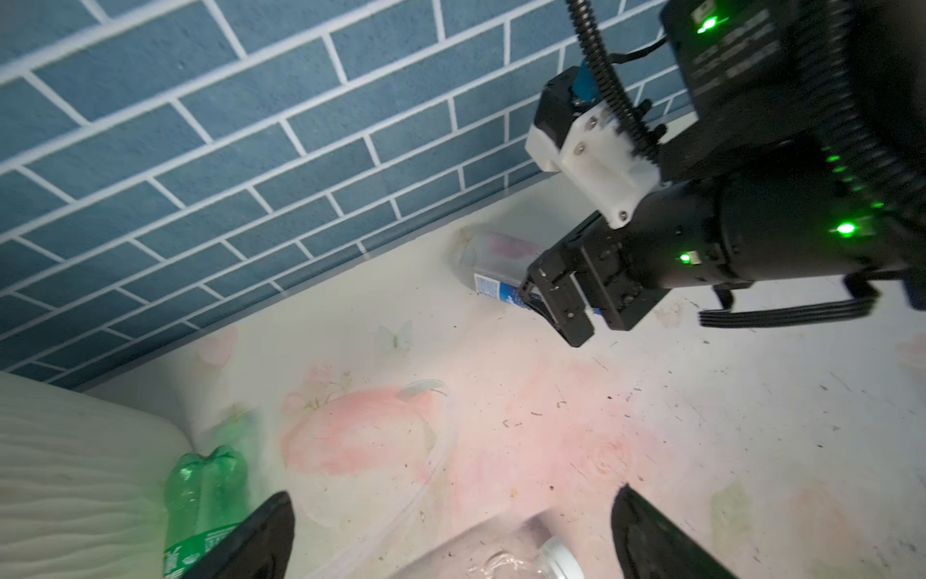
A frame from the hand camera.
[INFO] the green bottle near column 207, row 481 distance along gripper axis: 13.8 centimeters
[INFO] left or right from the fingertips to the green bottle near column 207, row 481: left
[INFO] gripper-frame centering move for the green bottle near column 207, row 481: left: 21.4 centimeters, down: 16.4 centimeters
